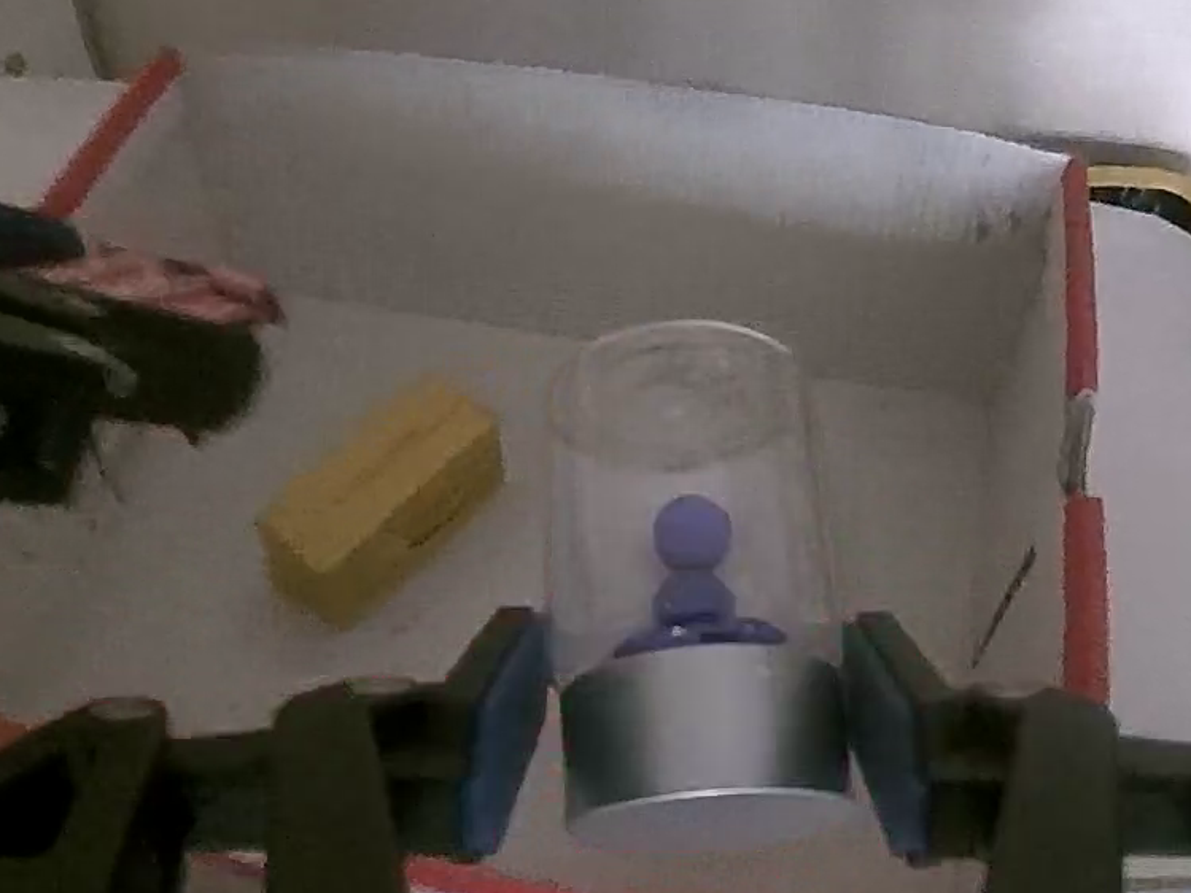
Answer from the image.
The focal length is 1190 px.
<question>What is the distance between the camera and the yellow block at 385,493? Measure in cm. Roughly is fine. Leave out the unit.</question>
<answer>32</answer>
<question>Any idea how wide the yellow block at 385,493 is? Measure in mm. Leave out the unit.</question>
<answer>42</answer>
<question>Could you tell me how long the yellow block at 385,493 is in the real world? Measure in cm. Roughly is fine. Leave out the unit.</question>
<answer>8</answer>
